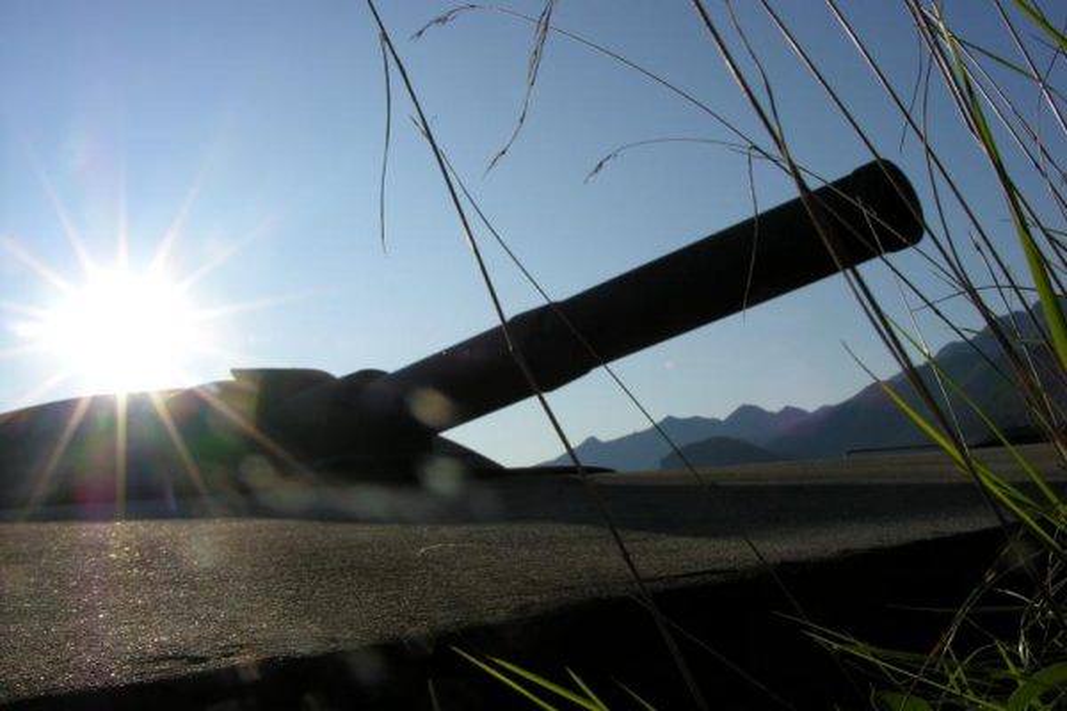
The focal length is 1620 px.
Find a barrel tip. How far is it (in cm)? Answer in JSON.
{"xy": [890, 203], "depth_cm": 299.6}
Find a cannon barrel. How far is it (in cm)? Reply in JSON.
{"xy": [617, 317], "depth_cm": 353.2}
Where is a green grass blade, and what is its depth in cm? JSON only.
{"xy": [986, 422], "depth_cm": 154.2}
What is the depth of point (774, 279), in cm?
323.7
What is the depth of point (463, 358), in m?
4.02
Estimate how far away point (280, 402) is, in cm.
454.8
